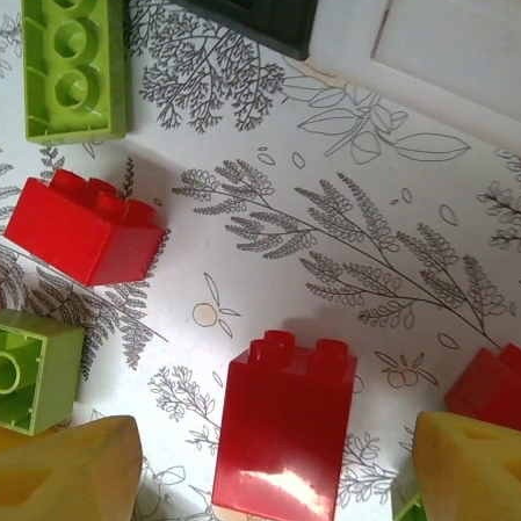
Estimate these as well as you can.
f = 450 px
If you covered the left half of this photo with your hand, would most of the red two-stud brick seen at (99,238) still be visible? no
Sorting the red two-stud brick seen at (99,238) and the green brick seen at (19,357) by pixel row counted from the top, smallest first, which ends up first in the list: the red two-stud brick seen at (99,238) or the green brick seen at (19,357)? the red two-stud brick
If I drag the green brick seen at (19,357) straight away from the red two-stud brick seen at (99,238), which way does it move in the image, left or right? left
